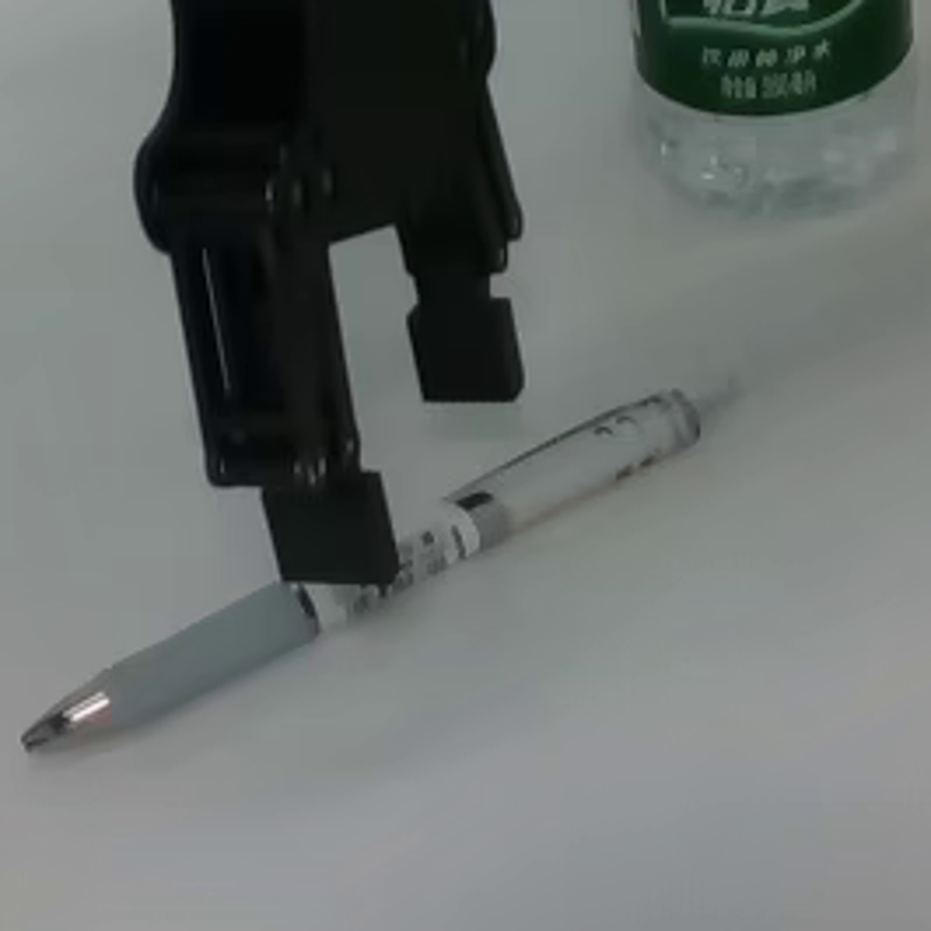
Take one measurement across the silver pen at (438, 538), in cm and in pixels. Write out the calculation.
Physical size ≈ 15.2 cm
Edge pixels: (31, 748), (731, 388)
Apparent size = √((731 - 31)² + (748 - 388)²) = 787 px
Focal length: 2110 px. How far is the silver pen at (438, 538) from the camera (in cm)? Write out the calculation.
Depth = focal length · physical size / apparent size = 2110 · 15.2 / 787 = 40.8 cm
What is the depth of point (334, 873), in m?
0.34
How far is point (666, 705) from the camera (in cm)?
36.1
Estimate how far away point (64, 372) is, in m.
0.46
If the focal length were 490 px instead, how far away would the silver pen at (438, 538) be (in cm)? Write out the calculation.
Depth = focal length · physical size / apparent size = 490 · 15.2 / 787 = 9.5 cm
